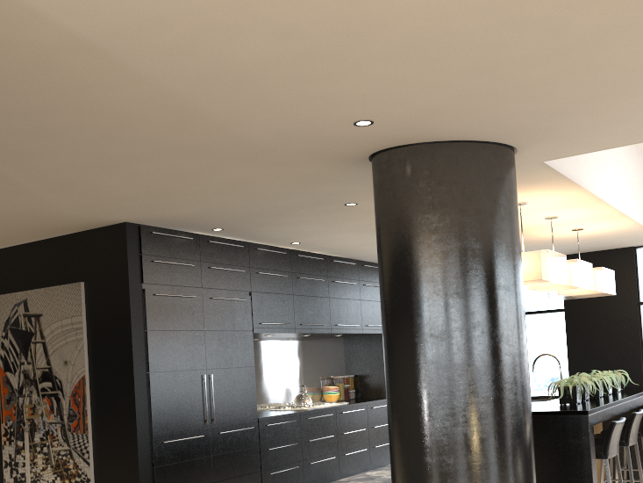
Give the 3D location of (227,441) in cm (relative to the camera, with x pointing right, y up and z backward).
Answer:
(-85, -179, -681)

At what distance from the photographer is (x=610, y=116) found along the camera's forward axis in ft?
14.0

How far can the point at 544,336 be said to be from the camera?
1027cm

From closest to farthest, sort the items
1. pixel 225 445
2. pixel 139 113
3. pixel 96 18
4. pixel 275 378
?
pixel 96 18 → pixel 139 113 → pixel 225 445 → pixel 275 378

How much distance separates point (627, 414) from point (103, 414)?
17.7ft

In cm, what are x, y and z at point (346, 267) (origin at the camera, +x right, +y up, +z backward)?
(28, -31, -905)

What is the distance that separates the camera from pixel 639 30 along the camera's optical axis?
3.18 meters

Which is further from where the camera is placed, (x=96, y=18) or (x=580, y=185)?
(x=580, y=185)

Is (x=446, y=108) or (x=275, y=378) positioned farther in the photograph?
(x=275, y=378)

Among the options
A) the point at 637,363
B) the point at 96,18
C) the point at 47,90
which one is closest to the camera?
the point at 96,18

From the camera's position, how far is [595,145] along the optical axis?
4849mm

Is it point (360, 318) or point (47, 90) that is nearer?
point (47, 90)

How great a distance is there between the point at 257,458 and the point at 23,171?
12.2 ft

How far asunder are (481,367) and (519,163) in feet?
4.96

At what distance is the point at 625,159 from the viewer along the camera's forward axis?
25.1ft

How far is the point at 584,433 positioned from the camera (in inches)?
215

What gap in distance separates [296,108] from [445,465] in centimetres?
210

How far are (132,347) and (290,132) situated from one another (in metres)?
2.69

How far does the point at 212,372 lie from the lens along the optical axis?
6.78 metres

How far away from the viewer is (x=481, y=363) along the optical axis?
14.3 ft

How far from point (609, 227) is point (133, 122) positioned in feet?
18.8

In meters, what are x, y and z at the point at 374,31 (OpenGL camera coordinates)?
(0.19, 0.77, -3.02)

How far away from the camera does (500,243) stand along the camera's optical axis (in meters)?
4.55
